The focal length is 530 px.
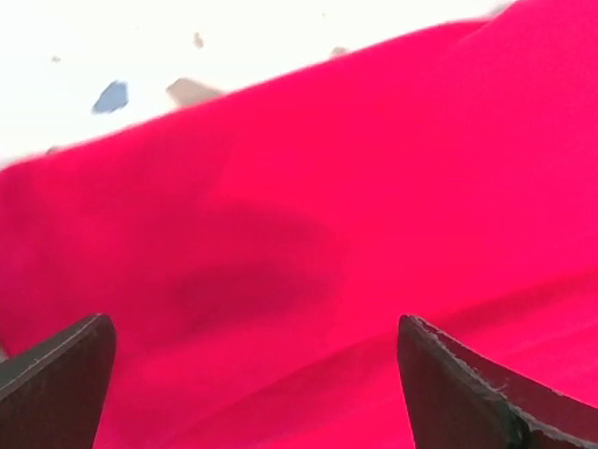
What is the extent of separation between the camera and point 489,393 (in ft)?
0.29

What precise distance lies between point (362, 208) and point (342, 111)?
0.04 m

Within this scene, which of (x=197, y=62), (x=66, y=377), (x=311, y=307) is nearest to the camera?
(x=66, y=377)

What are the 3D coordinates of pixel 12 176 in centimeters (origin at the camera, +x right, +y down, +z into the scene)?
(-9.7, -1.6, 17.7)

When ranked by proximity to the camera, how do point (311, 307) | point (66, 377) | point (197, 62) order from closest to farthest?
point (66, 377) < point (197, 62) < point (311, 307)

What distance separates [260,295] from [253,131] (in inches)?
2.44

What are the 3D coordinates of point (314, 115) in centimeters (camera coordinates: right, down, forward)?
(0.6, -4.0, 19.7)

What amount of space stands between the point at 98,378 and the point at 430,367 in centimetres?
8.1

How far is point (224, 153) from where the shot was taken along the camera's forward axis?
19.4cm

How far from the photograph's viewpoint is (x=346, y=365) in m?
0.21

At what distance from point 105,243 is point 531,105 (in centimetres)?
17.0

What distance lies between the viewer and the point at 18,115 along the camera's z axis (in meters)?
0.18

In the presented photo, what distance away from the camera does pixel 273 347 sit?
205 mm

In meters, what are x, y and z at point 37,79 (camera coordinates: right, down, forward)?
(-0.090, -0.050, 0.180)

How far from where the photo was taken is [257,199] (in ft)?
0.65

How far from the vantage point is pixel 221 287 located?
202 mm

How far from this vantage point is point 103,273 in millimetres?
191

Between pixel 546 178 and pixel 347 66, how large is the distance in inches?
3.68

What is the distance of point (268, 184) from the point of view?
19.9cm

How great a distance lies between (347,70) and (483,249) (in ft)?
0.30

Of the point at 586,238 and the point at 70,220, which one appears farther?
the point at 586,238

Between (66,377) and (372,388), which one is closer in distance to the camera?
(66,377)

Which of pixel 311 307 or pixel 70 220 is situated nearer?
pixel 70 220
